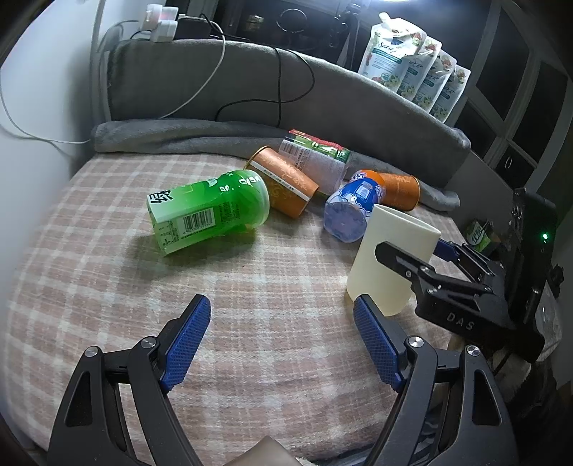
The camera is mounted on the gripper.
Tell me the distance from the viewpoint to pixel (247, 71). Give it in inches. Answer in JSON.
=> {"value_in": 11.0}
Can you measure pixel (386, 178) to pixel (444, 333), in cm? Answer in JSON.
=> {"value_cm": 27.0}
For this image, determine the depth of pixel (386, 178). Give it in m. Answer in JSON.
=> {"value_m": 0.349}
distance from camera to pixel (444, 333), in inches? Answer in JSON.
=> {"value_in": 8.7}
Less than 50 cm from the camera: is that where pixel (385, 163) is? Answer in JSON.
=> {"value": true}
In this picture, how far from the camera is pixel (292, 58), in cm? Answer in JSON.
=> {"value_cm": 27.1}
